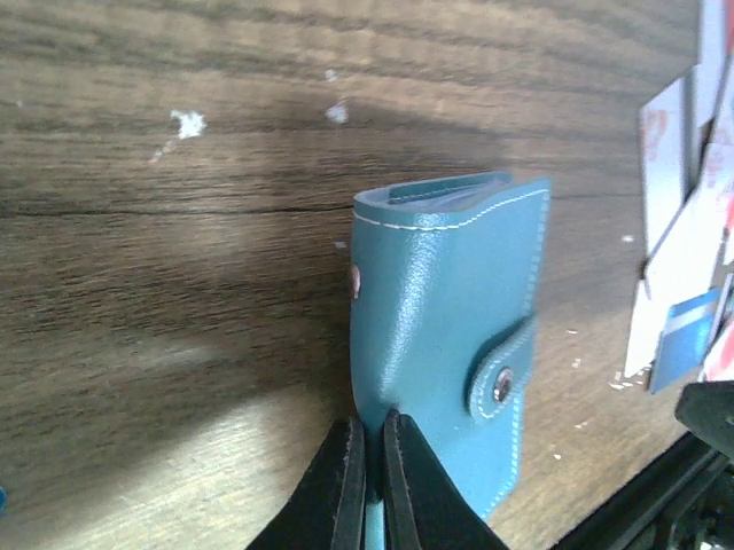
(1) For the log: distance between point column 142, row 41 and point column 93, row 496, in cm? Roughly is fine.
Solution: 9
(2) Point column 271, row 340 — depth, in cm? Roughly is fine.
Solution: 10
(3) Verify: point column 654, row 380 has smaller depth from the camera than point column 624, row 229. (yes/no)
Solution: no
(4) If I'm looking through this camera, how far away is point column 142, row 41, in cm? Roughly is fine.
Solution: 8
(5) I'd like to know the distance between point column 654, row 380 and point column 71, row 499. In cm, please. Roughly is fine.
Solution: 28
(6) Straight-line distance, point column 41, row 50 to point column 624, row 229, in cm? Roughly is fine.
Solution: 21
